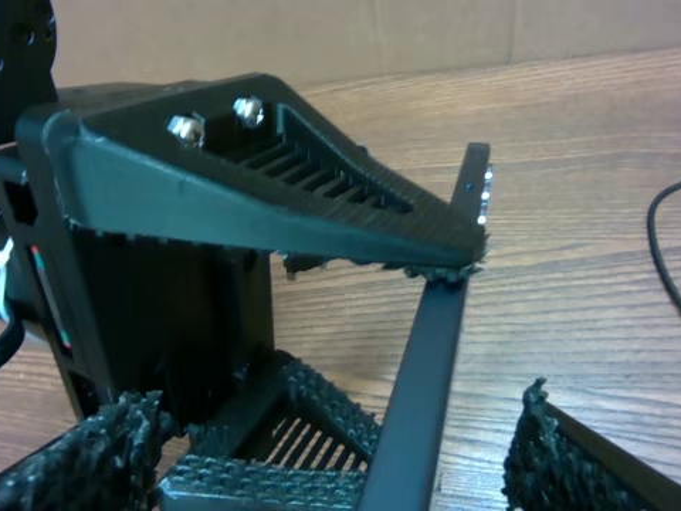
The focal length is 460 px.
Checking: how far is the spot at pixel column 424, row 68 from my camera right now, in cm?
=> 53.9 cm or so.
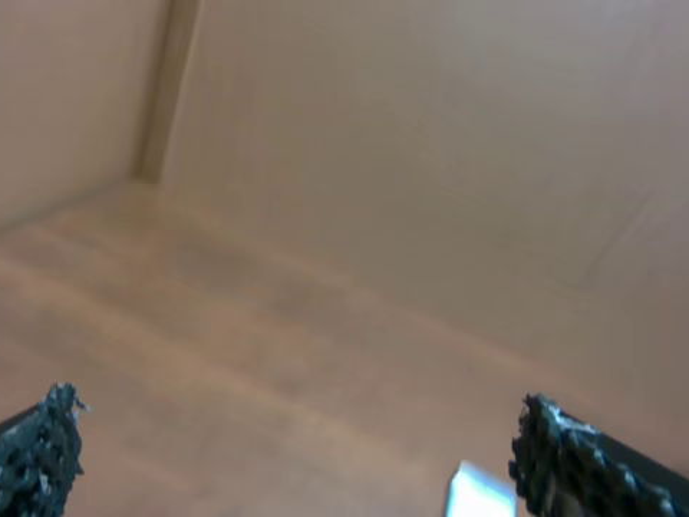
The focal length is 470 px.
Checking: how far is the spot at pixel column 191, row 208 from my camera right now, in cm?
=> 92.7 cm or so.
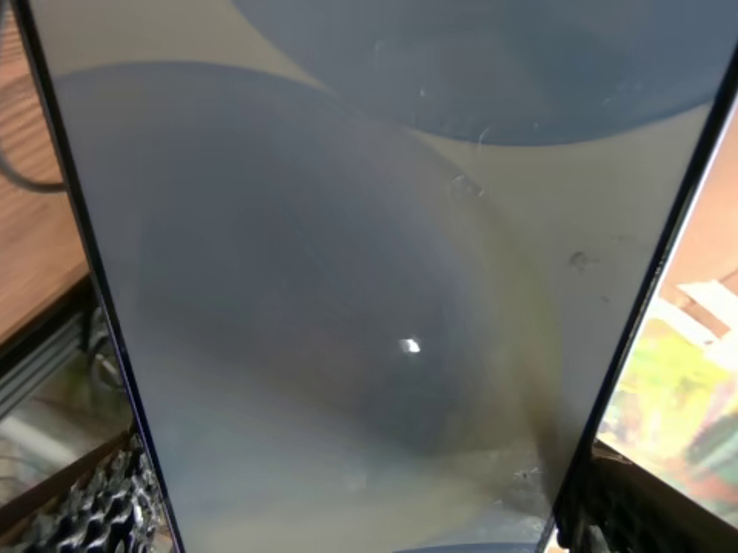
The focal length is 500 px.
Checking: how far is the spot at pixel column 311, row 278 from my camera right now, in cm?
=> 7.0 cm or so.
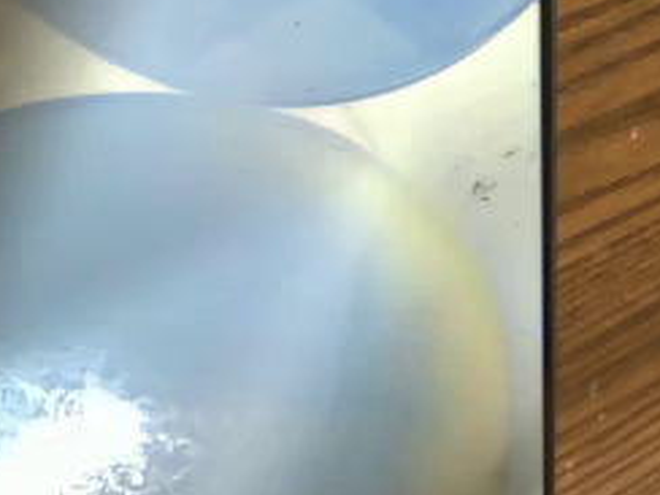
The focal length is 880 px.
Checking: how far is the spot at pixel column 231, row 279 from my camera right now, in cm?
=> 9.4 cm or so.
